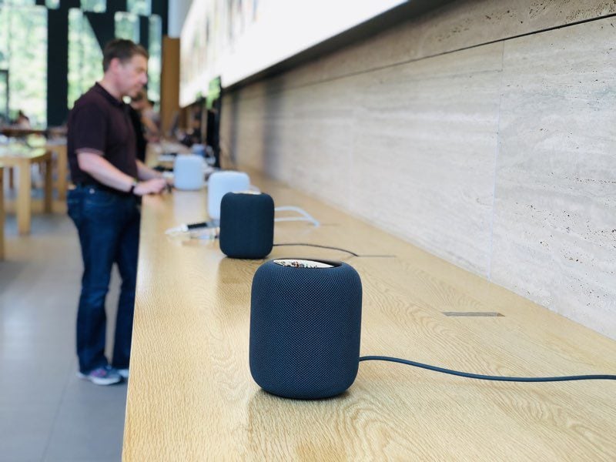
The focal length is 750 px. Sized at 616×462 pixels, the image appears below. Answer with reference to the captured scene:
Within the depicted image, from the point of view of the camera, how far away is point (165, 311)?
1257mm

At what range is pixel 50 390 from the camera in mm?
2682

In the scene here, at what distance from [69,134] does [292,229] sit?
0.94 metres

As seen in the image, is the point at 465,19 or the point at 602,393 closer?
the point at 602,393

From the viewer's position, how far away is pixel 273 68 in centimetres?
409

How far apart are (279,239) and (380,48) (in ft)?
2.62

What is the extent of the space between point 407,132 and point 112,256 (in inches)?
47.5

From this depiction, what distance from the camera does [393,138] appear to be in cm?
235

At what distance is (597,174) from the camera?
4.11ft

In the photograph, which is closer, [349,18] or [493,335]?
[493,335]

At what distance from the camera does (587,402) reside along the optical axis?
93 cm

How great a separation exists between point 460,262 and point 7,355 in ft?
6.63

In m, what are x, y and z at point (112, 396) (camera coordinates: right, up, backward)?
(-0.69, -0.59, -2.66)

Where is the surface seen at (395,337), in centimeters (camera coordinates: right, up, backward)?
(13, -16, -116)

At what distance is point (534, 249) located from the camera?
1479mm

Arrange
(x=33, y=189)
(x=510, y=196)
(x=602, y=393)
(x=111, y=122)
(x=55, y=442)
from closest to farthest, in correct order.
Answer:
(x=602, y=393)
(x=510, y=196)
(x=55, y=442)
(x=111, y=122)
(x=33, y=189)

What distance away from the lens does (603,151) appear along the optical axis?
1.24 metres

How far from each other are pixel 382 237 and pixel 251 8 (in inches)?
91.0

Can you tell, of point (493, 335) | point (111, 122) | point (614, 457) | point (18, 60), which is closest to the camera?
point (614, 457)

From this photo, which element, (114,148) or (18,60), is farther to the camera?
(18,60)

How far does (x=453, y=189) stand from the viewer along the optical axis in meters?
1.87

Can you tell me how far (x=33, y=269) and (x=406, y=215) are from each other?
3.20m

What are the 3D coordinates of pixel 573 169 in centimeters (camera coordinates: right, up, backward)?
(47, 11, -133)
